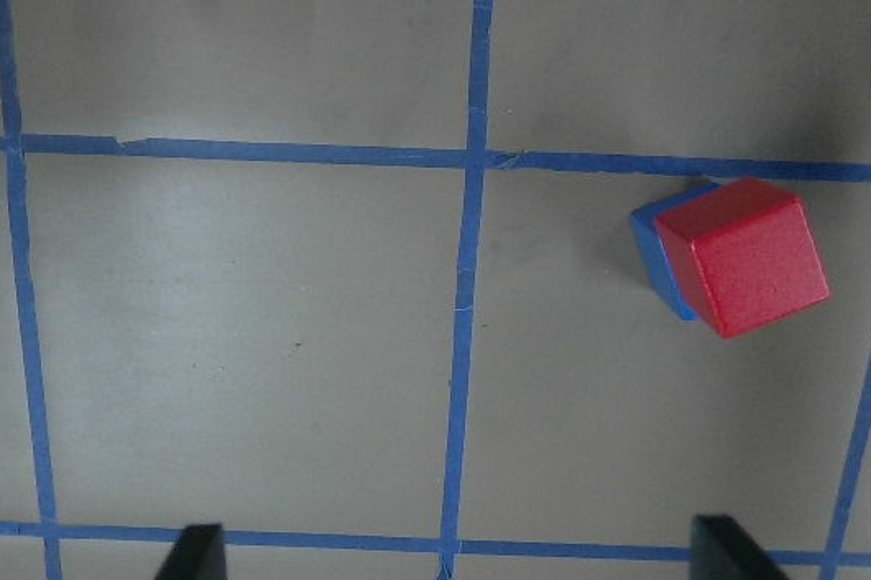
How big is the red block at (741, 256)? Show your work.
Actual span ~ 5.9 cm
Endpoints: (677, 281), (809, 230)
Span in the image = sqrt((809 - 677)**2 + (281 - 230)**2) = 142 px
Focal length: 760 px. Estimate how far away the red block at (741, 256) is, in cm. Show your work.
Distance from the camera = focal length * actual span / span in the image = 760 * 5.9 / 142 = 31.6 cm
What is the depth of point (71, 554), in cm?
47.2
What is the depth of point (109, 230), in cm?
41.7
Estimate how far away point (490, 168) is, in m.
0.406
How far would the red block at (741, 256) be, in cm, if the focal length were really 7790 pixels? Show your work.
Distance from the camera = focal length * actual span / span in the image = 7790 * 5.9 / 142 = 323.7 cm
